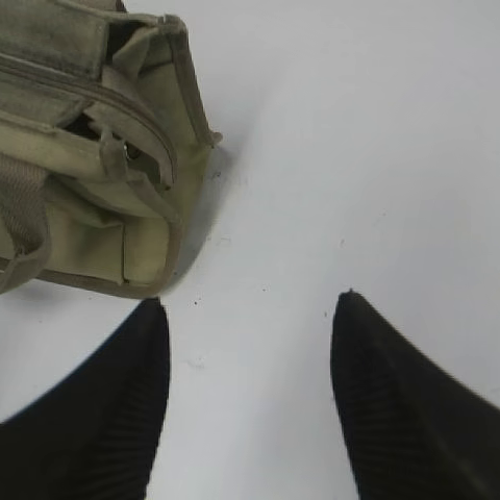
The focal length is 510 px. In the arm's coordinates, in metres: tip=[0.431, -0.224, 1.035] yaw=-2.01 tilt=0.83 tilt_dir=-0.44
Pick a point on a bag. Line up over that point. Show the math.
Bag: at (46, 114)
Spot straight below the gripper: (244, 412)
Gap right in the picture: about -0.095 m
Gap up in the picture: about 0.124 m
Picture right, in the arm's axes = (cos(yaw), sin(yaw)) = (cos(-2.01), sin(-2.01)) = (-0.425, -0.905)
Picture up, in the arm's axes = (-sin(yaw), cos(yaw)) = (0.905, -0.425)
Move = gap right * picture right + gap up * picture up = -0.095 * (-0.425, -0.905) + 0.124 * (0.905, -0.425) = (0.153, 0.033) m
Goal = tip + move = (0.431, -0.224) + (0.153, 0.033) = (0.584, -0.191) m
Distance to move = sqrt(0.153^2 + 0.033^2) = 0.157 m
Lined up already (within 0.02 m)? 0.157 >= 0.02, so no
